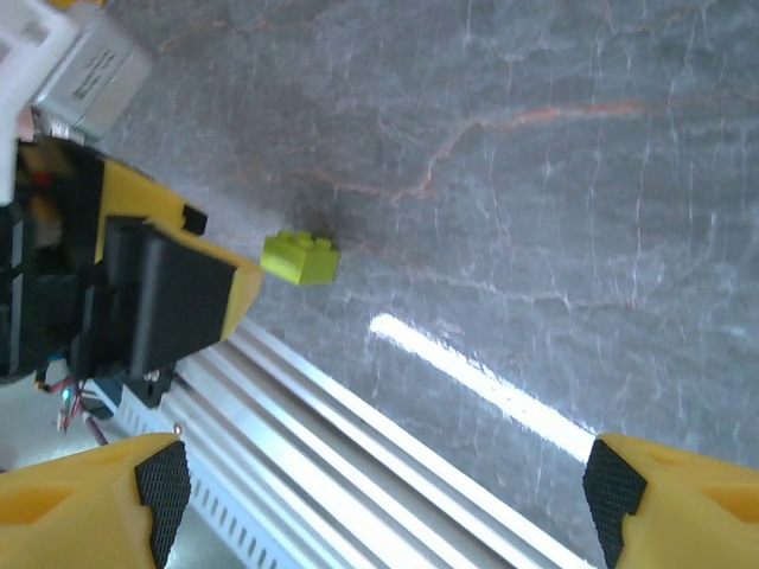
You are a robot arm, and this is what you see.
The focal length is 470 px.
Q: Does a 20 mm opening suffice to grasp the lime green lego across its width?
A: no
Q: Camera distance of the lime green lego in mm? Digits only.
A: 252
